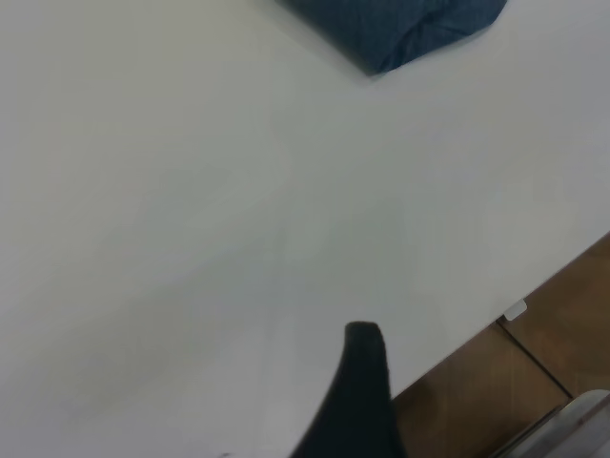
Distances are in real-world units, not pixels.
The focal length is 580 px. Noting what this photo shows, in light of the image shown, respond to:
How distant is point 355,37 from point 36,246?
30.7cm

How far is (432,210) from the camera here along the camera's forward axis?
466 mm

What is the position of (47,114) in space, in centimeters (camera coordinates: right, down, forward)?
(-21.1, -9.8, 47.0)

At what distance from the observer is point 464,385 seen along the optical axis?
119.1 centimetres

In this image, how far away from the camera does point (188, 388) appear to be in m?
0.396

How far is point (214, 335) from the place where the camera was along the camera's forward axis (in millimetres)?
411

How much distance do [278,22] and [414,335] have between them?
0.992ft

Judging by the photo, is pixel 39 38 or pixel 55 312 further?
pixel 39 38

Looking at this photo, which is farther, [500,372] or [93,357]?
[500,372]

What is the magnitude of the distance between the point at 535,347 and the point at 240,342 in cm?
97.3

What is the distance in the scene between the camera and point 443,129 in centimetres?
49.8

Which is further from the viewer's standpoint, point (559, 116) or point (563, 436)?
point (563, 436)

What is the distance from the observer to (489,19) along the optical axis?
53.5 cm

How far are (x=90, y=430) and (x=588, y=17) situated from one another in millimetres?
558

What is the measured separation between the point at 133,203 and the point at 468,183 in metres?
0.266

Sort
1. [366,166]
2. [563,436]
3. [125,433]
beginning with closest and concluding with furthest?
1. [125,433]
2. [366,166]
3. [563,436]

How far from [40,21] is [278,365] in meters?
0.360

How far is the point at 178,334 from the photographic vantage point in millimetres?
409

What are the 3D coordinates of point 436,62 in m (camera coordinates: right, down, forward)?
(0.111, -0.156, 0.525)

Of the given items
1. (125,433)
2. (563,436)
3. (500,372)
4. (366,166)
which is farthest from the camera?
(500,372)

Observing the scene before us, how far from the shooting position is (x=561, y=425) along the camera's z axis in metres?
1.019

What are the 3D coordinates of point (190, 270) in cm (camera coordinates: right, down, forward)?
(-8.9, 2.5, 42.8)

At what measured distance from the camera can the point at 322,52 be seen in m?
0.520
